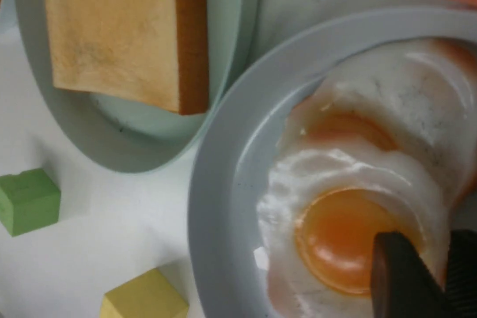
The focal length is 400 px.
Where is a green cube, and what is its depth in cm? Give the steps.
Pixel: (26, 199)
Edge pixels: (21, 173), (33, 230)
Apparent size = √((33 − 21)² + (230 − 173)²) = 58 px
Actual size ≈ 4.5 cm
Distance = focal length × actual size ÷ apparent size = 400 × 4.5 ÷ 58 = 31.0 cm
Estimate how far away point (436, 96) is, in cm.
12.1
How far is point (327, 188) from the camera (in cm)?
12.6
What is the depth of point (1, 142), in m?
0.362
